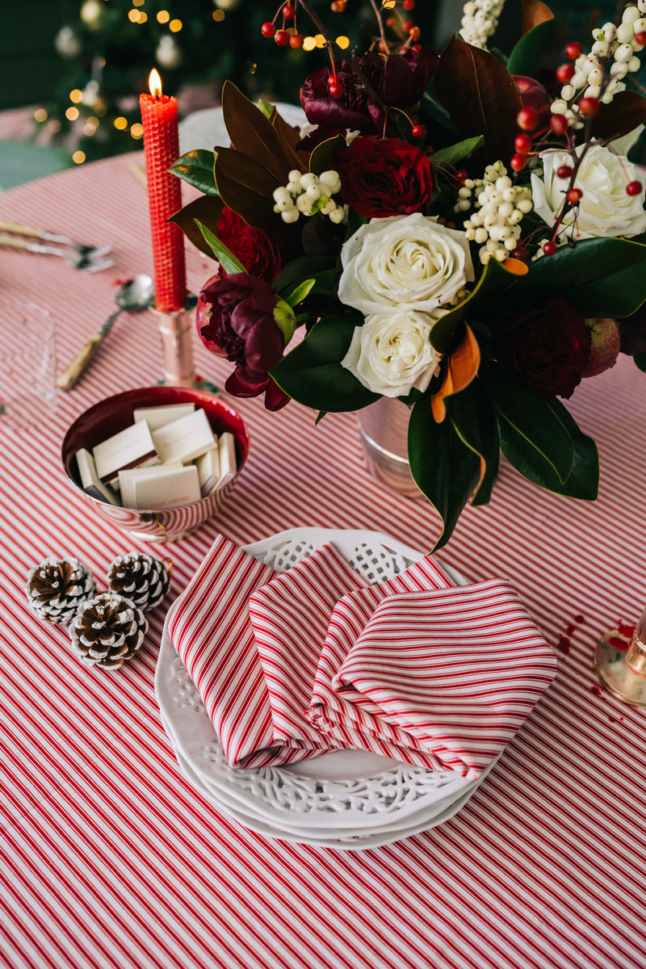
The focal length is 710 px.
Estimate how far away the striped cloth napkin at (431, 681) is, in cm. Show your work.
Edge pixels: (330, 620), (552, 682)
Actual size parallel to the image plane: about 18.8 cm
Apparent size = sqrt((552 - 330)^2 + (682 - 620)^2) = 230 px
Depth = focal length * actual size / apparent size = 710 * 18.8 / 230 = 58.0 cm
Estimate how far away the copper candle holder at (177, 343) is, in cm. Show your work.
Edge pixels: (172, 311), (178, 386)
Actual size parallel to the image plane: about 9.3 cm
Apparent size = sqrt((178 - 172)^2 + (386 - 311)^2) = 75 px
Depth = focal length * actual size / apparent size = 710 * 9.3 / 75 = 88.0 cm
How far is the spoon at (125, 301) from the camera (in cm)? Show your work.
Edge pixels: (152, 278), (56, 380)
Actual size parallel to the image plane: about 20.5 cm
Apparent size = sqrt((152 - 56)^2 + (380 - 278)^2) = 140 px
Depth = focal length * actual size / apparent size = 710 * 20.5 / 140 = 104.0 cm
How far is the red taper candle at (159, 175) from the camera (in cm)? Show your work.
Edge pixels: (155, 69), (170, 312)
Actual size parallel to the image plane: about 26.6 cm
Apparent size = sqrt((170 - 155)^2 + (312 - 69)^2) = 243 px
Depth = focal length * actual size / apparent size = 710 * 26.6 / 243 = 77.7 cm
